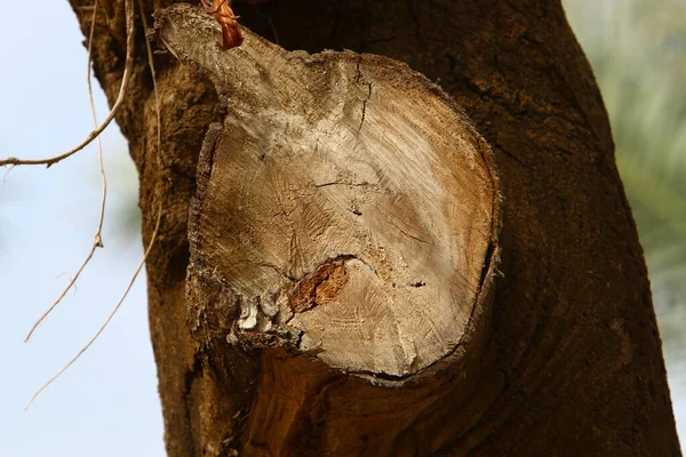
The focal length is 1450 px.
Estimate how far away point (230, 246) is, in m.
0.685
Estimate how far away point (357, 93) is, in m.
0.708
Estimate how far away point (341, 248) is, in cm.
69.0
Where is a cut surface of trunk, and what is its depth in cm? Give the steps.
Location: (340, 200)
Endpoints: (182, 5), (453, 351)
Size in pixels = √((453 − 182)² + (351 − 5)²) = 439 px
True size ≈ 21.0 cm
Depth = focal length × true size ÷ size in pixels = 1450 × 21.0 ÷ 439 = 69.4 cm
